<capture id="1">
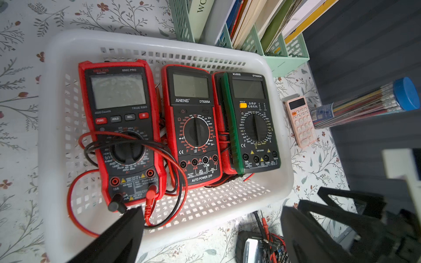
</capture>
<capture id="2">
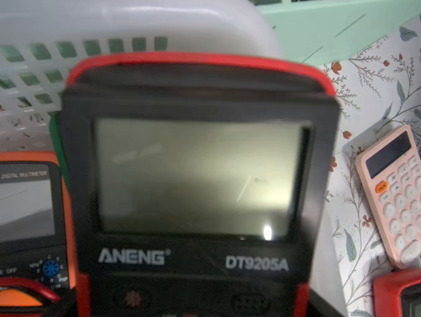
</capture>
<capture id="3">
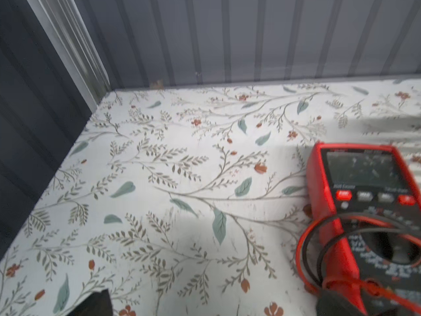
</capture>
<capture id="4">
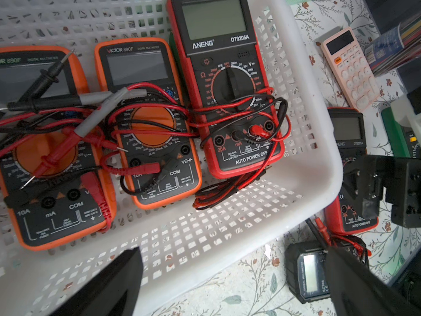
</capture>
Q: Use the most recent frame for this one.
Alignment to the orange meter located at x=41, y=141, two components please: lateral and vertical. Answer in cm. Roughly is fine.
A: Left: 17 centimetres, up: 1 centimetre
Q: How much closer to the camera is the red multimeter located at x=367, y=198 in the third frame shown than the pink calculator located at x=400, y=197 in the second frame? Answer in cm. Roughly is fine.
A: 5 centimetres
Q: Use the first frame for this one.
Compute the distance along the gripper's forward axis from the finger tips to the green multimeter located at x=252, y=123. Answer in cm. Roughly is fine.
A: About 17 centimetres
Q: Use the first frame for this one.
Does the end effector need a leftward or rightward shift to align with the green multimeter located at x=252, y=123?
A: Right
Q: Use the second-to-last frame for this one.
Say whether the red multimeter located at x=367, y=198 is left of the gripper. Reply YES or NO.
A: NO
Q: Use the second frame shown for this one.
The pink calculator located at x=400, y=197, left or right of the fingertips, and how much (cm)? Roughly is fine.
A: Right: 24 centimetres
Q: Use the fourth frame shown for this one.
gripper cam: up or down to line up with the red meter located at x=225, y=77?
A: Up
